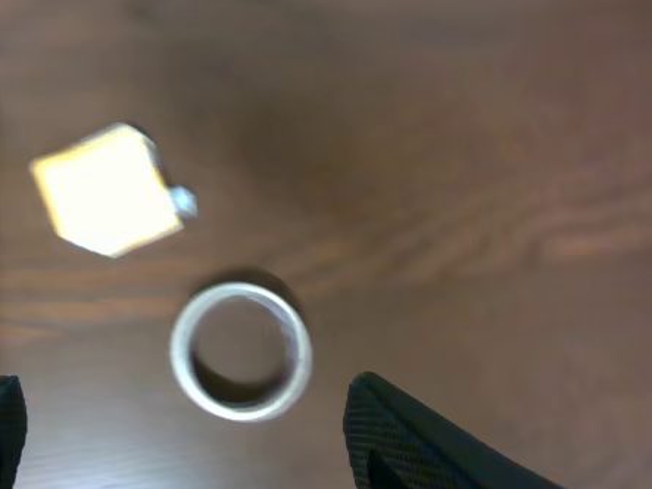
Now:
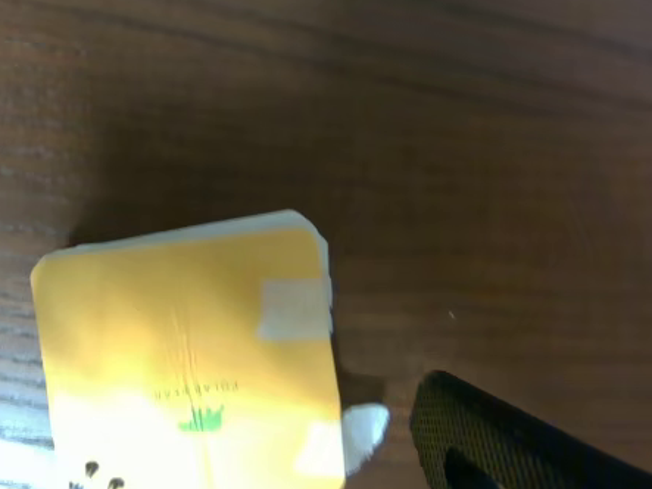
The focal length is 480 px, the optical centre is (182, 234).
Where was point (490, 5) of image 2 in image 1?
[188, 41]
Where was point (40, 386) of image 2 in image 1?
[53, 225]
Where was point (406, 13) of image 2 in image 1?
[157, 53]
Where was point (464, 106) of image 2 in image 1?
[189, 78]
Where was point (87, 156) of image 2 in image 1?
[51, 136]
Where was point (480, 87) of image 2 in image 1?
[194, 70]
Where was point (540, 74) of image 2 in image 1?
[216, 59]
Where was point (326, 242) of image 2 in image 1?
[150, 141]
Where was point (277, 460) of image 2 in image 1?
[143, 212]
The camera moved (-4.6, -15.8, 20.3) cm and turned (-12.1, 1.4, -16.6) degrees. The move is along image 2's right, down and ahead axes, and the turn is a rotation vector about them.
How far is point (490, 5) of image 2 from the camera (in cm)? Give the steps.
Same point in image 1: (188, 41)
Lens distortion: small
With the camera's turn undone = (188, 41) rotated by (12.1, -1.4, 16.6) degrees = (253, -78)
Shift in x = 253 − 490 = -237 px
Pixels from centre = 253 − 182 = 71 px
Depth = (focal length × move right − pixels from centre × move ahead) ÷ shift = (480 × (-4.6) − 71 × 20.3) ÷ (-237) = (-2208 − 1441.3) ÷ (-237) = -3649.3 ÷ (-237) = 15.4 cm
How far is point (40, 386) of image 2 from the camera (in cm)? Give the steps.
Same point in image 1: (53, 225)
Lens distortion: small
With the camera's turn undone = (53, 225) rotated by (12.1, -1.4, 16.6) degrees = (59, 82)
Shift in y = 82 − 386 = -304 px
Pixels from centre = 82 − 234 = -152 px
Depth = (focal length × move down − pixels from centre × move ahead) ÷ shift = (480 × (-15.8) − (-152) × 20.3) ÷ (-304) = (-7584 − (-3085.6)) ÷ (-304) = -4498.4 ÷ (-304) = 14.8 cm
